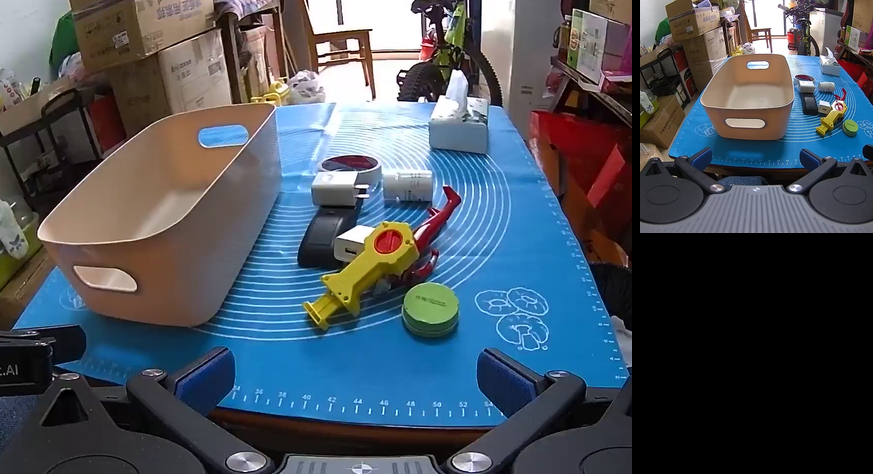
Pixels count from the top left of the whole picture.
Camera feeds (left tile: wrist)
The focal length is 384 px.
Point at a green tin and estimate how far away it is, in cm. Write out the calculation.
Location: (430, 309)
Endpoints: (401, 310), (458, 310)
Span in pixels = 458 − 401 = 57 px
True span ≈ 4.8 cm
Depth = focal length × true span / span in pixels = 384 × 4.8 / 57 = 32.3 cm
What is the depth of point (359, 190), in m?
0.445
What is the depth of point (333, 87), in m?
2.361
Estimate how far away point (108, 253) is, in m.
0.256
